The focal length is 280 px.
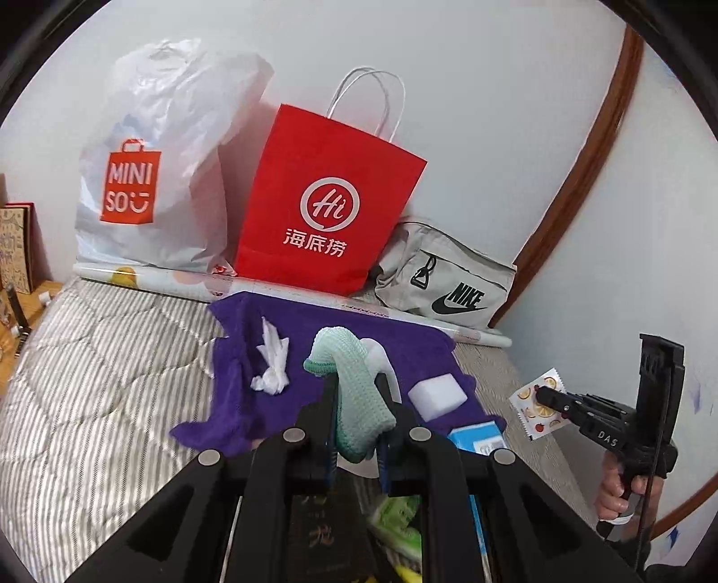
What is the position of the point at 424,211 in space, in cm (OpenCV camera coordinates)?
(14.8, -21.1, 54.7)

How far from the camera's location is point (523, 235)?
655mm

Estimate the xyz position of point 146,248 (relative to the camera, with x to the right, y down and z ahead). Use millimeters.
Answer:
(-267, -80, 273)

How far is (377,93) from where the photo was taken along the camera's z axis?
0.358 m

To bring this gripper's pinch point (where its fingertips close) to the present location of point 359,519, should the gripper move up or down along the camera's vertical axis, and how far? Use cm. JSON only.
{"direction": "down", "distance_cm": 11.9}

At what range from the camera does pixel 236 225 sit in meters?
0.395

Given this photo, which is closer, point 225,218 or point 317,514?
point 317,514

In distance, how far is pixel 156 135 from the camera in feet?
0.666

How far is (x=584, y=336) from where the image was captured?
0.524m

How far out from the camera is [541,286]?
0.663 metres

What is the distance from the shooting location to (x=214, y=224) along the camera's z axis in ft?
1.111

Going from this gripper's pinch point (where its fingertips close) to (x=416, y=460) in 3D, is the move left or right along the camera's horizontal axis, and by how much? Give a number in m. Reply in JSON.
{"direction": "right", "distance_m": 0.018}

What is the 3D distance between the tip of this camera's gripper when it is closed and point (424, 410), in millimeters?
249

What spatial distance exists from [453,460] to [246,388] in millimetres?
233

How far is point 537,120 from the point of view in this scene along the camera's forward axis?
0.416 metres

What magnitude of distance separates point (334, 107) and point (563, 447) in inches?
36.18

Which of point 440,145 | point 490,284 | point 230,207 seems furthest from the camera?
point 490,284

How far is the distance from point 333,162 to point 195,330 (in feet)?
0.929

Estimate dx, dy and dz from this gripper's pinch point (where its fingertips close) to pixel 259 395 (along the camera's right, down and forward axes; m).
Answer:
(-0.100, 0.054, 0.139)

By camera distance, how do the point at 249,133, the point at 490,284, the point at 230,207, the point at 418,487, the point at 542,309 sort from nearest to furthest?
the point at 418,487 → the point at 249,133 → the point at 230,207 → the point at 490,284 → the point at 542,309

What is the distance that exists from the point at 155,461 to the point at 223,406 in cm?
9.1

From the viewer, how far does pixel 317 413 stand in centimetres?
8.8

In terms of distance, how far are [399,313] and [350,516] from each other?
346 millimetres

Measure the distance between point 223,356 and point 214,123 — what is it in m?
0.266

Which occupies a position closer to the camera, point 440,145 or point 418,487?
point 418,487

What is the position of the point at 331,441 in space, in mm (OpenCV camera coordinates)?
(-7, 39, 76)

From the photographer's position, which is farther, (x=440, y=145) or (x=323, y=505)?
(x=440, y=145)
